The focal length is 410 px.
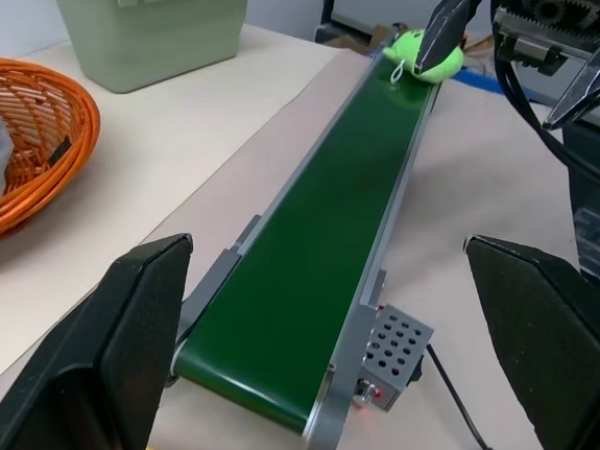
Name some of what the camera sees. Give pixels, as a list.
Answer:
- conveyor belt [314, 221]
- lime-green toy [448, 67]

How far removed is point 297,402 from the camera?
207 mm

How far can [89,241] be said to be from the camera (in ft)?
1.157

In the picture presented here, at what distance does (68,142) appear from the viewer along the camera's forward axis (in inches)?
14.83

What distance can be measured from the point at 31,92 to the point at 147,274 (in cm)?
45.3

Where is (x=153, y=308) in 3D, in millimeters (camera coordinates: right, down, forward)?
(-27, 15, 75)

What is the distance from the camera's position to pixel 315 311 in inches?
9.77

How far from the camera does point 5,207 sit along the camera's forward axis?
0.285 meters

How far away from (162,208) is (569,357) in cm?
37.6

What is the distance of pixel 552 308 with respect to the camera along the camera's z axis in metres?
0.071

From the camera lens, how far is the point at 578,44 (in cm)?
19.2

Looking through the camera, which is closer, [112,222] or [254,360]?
[254,360]

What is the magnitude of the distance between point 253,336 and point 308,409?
1.94 inches

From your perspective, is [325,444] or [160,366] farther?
[325,444]

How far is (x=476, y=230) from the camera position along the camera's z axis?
1.370ft

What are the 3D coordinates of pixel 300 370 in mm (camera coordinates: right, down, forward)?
(0, 77, 220)

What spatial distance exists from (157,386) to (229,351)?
150mm

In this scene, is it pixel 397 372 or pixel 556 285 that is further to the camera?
pixel 397 372
